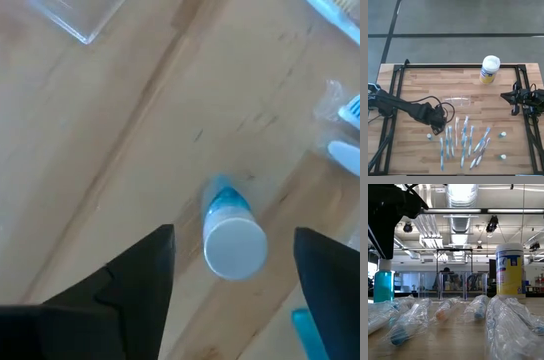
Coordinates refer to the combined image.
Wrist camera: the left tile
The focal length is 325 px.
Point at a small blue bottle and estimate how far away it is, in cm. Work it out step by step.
Location: (232, 230)
Opposite edges: (202, 244), (252, 216)
Size in the image = sqrt((252 - 202)**2 + (244 - 216)**2) = 57 px
Real size ~ 1.9 cm
Depth = focal length * real size / size in the image = 325 * 1.9 / 57 = 10.8 cm
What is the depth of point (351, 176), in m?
0.196
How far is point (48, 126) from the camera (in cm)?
20.2
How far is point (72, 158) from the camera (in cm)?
20.3
